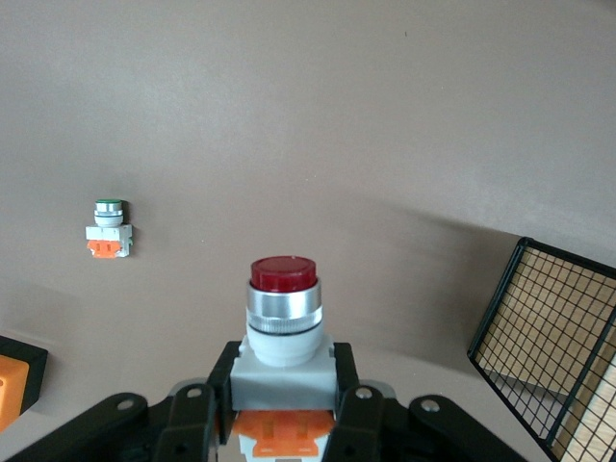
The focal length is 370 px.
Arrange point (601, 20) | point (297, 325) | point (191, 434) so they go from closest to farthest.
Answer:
point (191, 434), point (297, 325), point (601, 20)

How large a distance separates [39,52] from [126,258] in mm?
236

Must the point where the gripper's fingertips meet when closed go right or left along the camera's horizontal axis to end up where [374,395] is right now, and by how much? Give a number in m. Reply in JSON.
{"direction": "right", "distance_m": 0.030}

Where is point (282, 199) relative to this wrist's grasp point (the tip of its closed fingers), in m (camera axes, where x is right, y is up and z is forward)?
(-0.022, 0.102, 0.255)

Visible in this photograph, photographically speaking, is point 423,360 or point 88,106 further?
point 423,360

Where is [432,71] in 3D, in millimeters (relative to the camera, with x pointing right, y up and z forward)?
(128, 172, 390)

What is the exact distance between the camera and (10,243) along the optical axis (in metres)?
0.435

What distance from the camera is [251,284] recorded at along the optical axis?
0.445 feet

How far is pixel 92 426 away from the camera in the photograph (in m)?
0.098

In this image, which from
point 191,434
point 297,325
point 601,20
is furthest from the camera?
point 601,20

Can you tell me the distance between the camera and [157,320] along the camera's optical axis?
450 mm

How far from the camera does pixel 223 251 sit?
432 mm

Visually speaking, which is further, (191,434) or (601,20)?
(601,20)

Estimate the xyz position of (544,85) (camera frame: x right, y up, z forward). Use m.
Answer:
(0.246, 0.158, 0.390)

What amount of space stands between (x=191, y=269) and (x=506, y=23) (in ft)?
1.417

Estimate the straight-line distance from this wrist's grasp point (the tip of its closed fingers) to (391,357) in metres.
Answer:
0.320

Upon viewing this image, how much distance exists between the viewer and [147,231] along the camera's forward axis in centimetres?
42.9

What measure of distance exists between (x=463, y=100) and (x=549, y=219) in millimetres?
166

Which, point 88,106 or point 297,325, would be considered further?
point 88,106

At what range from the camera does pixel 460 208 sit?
41.7 cm

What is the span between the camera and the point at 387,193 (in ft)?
1.363

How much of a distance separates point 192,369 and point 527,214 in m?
0.438

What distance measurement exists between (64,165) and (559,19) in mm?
550

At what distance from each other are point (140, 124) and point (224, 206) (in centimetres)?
12.7

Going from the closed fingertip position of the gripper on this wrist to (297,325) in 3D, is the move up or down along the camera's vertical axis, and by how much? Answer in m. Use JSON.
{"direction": "up", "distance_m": 0.031}

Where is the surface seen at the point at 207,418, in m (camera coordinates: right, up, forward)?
(-0.028, -0.049, 0.100)

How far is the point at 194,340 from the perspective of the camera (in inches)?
17.88
